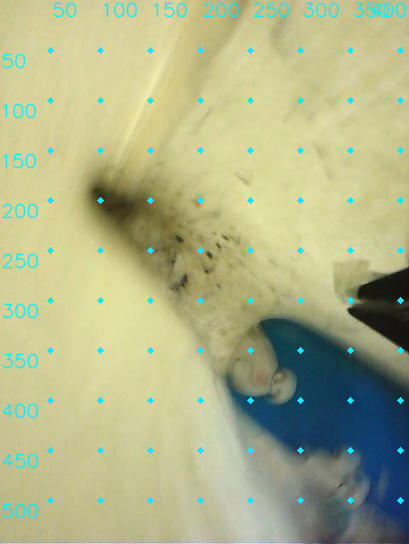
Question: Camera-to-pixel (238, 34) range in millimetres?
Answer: Looks like 276 millimetres.

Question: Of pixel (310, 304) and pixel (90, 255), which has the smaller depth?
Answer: Pixel (310, 304) is closer to the camera.

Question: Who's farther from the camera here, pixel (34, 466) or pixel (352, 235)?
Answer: The farther one is pixel (34, 466).

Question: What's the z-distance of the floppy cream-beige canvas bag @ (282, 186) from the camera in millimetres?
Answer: The camera is 247 millimetres from the floppy cream-beige canvas bag @ (282, 186).

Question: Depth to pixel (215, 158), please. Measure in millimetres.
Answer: I'd say 265 millimetres.

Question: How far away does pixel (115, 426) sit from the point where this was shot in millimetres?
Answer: Approximately 260 millimetres.

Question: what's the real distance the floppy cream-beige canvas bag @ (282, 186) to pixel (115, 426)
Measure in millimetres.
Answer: 192 millimetres

